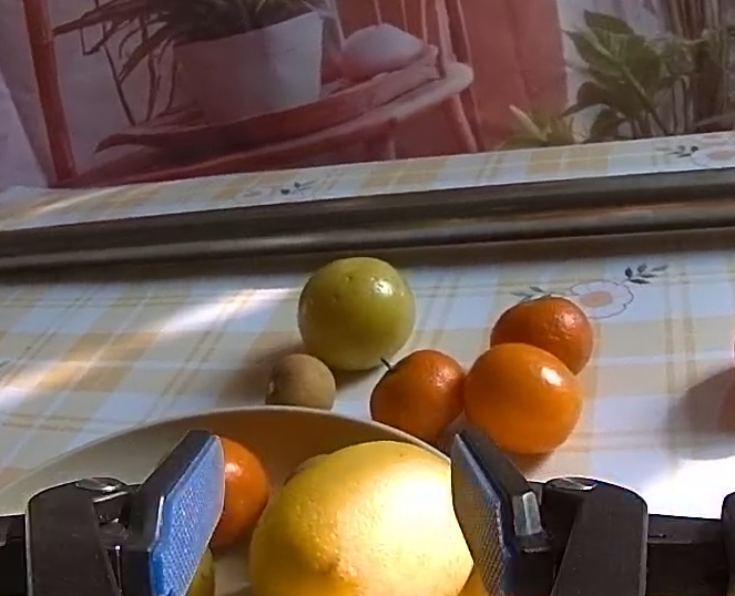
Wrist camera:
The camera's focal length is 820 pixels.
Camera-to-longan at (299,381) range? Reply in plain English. Somewhere near 30.3cm.
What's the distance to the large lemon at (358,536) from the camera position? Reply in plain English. Estimated at 19.1cm.
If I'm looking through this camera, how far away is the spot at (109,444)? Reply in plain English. The spot at (109,444) sits about 28.2cm away.
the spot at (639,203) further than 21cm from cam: yes
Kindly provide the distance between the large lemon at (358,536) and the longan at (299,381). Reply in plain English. It comes to 11.7cm.
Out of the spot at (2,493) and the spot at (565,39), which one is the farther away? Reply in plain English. The spot at (565,39), I'd say.
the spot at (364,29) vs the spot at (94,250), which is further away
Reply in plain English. The spot at (364,29), it's more distant.
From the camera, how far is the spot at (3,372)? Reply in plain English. I'd estimate 39.9cm.
